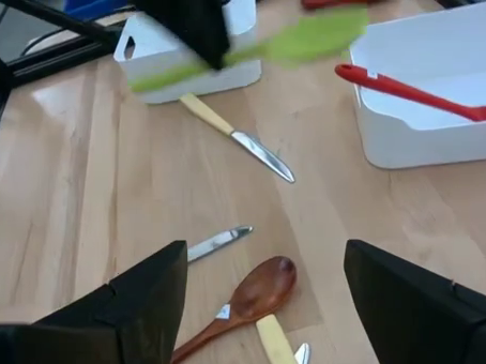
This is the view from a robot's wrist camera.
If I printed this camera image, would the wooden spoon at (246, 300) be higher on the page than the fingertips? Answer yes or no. no
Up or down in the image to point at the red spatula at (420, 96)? up
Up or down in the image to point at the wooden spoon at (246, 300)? down
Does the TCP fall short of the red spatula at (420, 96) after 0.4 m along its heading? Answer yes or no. no
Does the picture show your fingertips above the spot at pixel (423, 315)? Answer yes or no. yes
